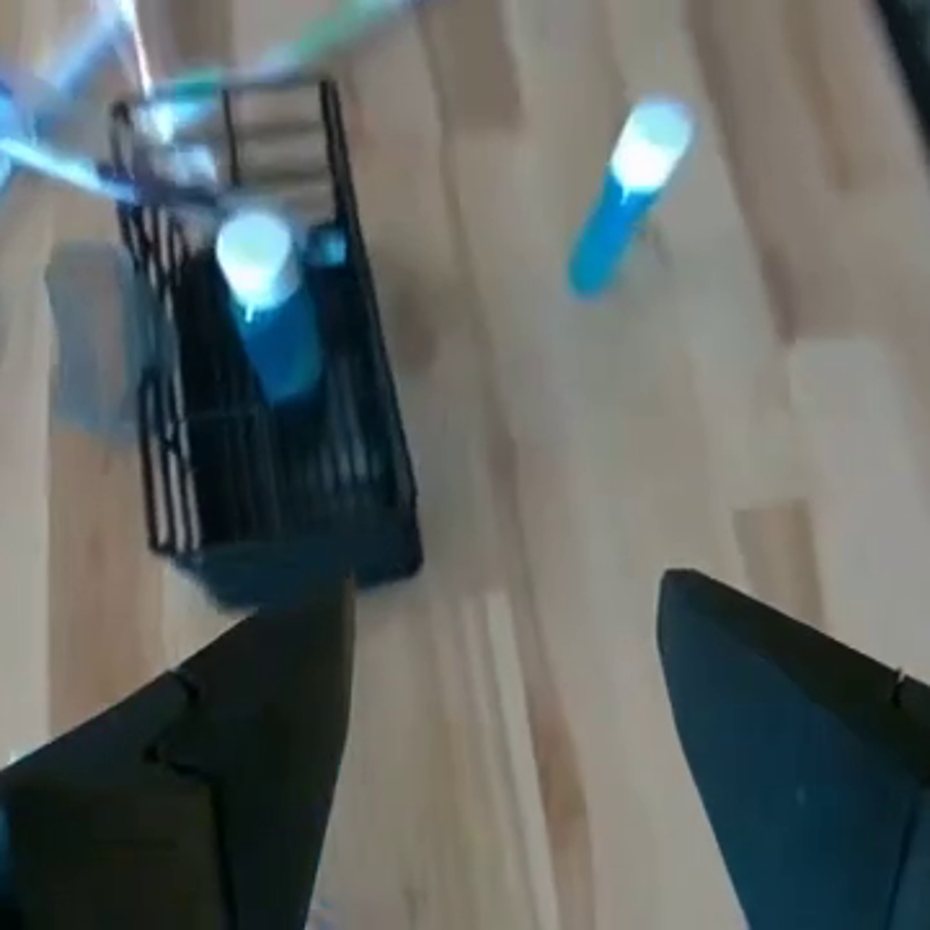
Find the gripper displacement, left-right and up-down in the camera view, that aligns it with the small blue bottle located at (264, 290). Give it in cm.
left: 6 cm, up: 2 cm
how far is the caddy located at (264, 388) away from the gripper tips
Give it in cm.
23 cm
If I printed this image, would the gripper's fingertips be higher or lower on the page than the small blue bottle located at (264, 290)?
lower
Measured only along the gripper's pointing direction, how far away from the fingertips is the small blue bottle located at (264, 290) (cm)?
16 cm
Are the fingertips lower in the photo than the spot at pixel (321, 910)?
no
